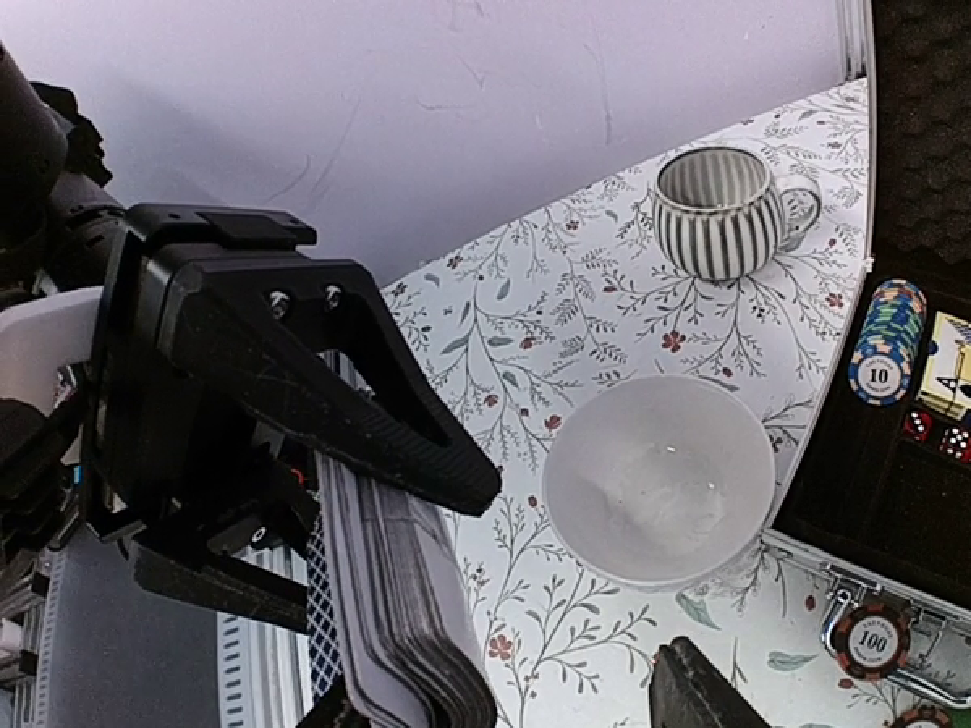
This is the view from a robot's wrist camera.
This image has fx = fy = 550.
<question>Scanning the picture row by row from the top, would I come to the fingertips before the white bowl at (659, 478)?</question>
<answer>no</answer>
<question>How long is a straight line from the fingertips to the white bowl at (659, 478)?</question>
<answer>23.1 cm</answer>
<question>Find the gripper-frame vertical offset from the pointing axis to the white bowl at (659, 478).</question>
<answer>9.3 cm down</answer>
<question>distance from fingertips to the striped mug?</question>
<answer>32.6 cm</answer>
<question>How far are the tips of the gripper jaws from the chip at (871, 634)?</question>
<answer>22.1 cm</answer>
